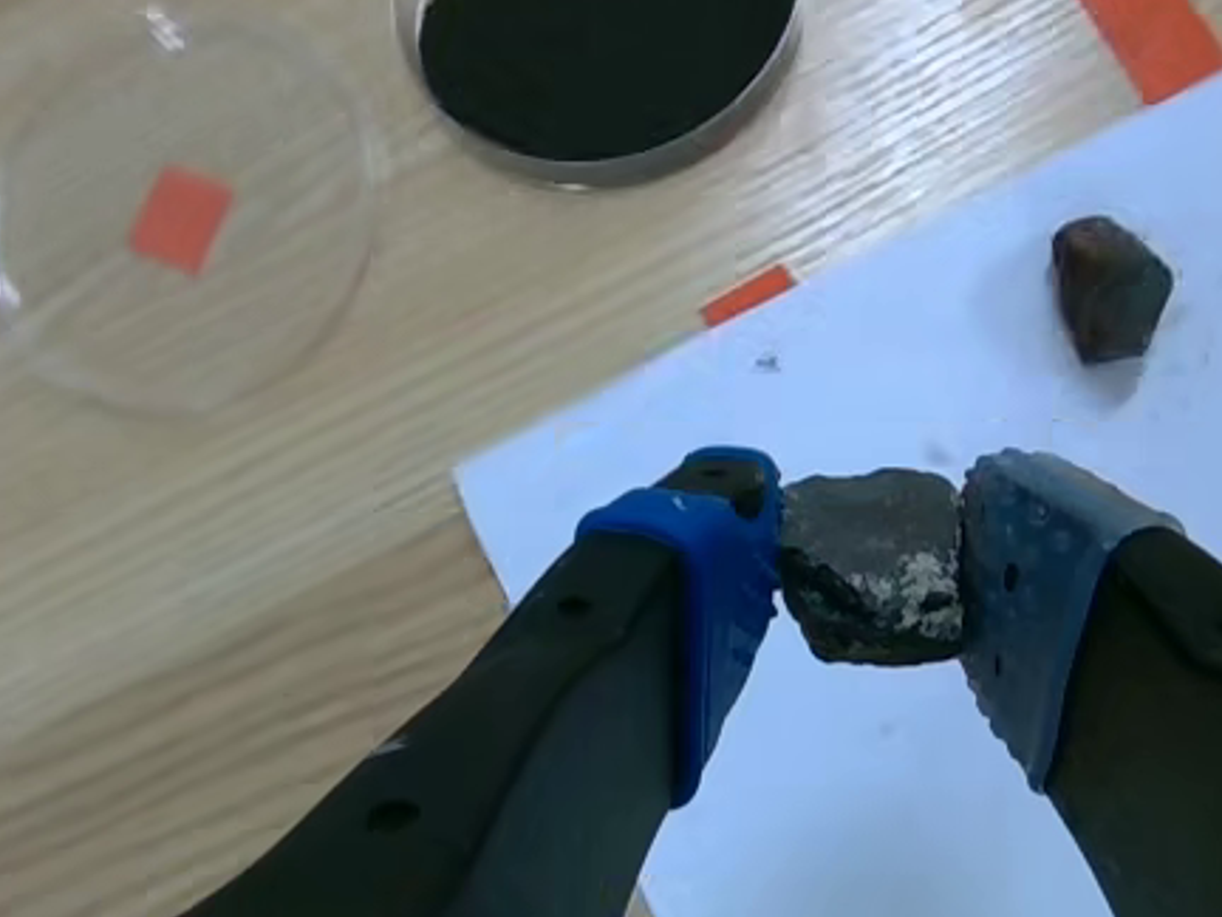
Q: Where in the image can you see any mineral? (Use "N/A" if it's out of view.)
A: <878, 581>
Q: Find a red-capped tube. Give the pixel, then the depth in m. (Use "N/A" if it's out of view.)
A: N/A
